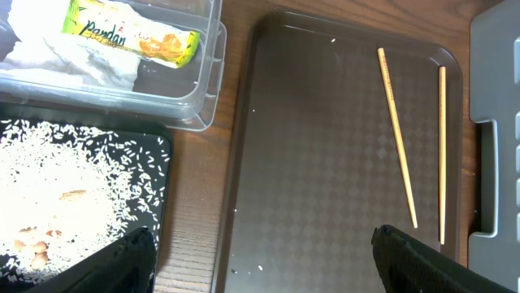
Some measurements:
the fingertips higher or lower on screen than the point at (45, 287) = higher
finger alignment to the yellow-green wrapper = 17 centimeters left, then 7 centimeters up
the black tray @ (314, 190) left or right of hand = right
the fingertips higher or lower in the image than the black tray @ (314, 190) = lower
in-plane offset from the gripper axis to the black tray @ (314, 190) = 7 centimeters right, then 12 centimeters down
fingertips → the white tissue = 30 centimeters
